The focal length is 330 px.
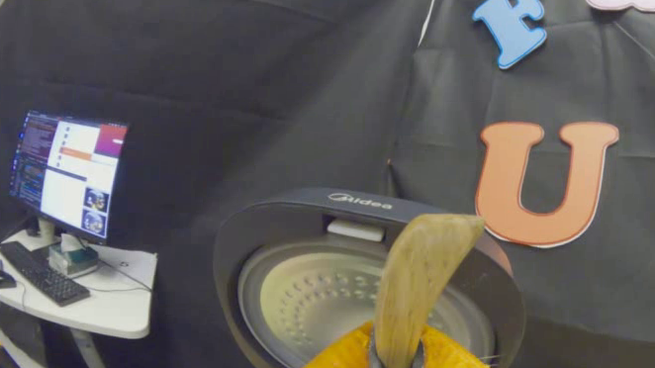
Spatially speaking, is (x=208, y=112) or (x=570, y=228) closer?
(x=570, y=228)

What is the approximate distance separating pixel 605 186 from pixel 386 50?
2.746ft

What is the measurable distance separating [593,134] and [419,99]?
0.580 m

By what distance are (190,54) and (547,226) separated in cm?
109.9

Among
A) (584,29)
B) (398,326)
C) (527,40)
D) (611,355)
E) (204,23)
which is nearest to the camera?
(398,326)

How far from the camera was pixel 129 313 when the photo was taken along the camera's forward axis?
64.0 centimetres

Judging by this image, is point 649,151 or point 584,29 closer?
point 649,151

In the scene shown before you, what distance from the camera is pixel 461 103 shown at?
2.779ft

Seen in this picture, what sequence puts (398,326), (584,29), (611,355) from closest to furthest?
1. (398,326)
2. (611,355)
3. (584,29)

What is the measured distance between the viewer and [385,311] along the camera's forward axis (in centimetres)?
10.0

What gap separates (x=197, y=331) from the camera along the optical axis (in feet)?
3.016

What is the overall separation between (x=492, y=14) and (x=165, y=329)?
5.264 feet

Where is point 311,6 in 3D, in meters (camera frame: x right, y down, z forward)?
(-0.085, -0.663, 0.932)

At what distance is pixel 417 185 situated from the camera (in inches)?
35.60

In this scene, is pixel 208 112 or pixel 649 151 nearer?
pixel 649 151

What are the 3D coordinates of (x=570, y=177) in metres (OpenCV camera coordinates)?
(0.490, -0.024, 0.530)

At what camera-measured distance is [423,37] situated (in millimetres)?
1044

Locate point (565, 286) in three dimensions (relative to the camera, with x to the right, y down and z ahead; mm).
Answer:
(449, 223, 473)

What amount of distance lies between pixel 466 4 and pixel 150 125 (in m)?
1.149

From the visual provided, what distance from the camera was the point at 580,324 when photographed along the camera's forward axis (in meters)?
0.415

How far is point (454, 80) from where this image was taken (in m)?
0.895

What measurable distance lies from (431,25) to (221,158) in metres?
0.899

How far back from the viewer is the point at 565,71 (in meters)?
0.578
